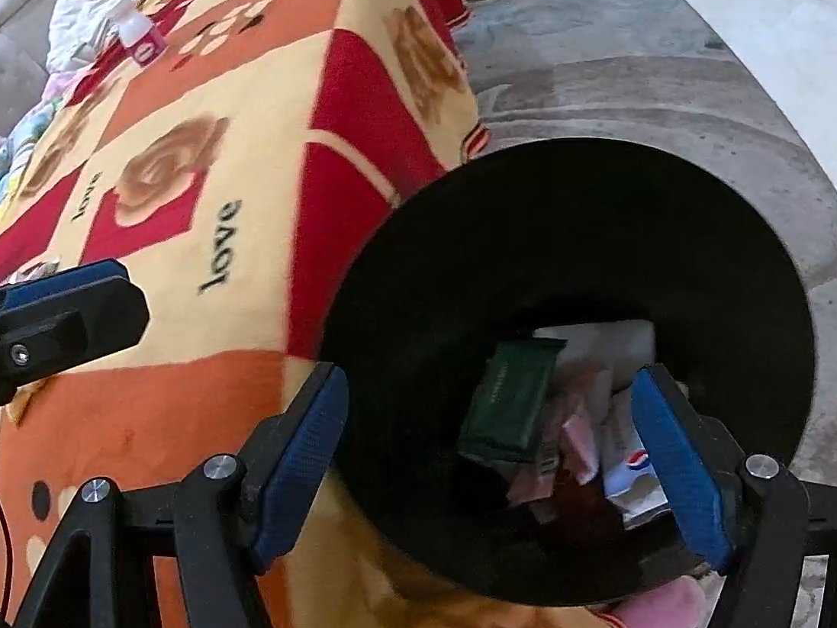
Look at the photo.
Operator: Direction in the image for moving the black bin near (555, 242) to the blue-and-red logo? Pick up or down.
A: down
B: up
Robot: A
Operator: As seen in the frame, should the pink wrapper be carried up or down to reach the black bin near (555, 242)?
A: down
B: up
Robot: B
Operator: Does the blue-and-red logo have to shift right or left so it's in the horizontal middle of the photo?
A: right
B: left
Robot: B
